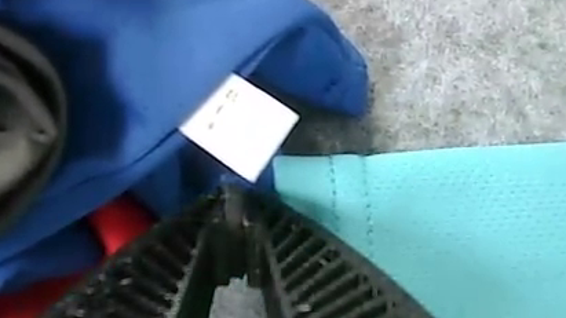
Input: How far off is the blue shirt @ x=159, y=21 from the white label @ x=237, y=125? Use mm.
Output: Looks like 24 millimetres.
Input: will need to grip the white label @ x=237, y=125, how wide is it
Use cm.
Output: 1.5 centimetres
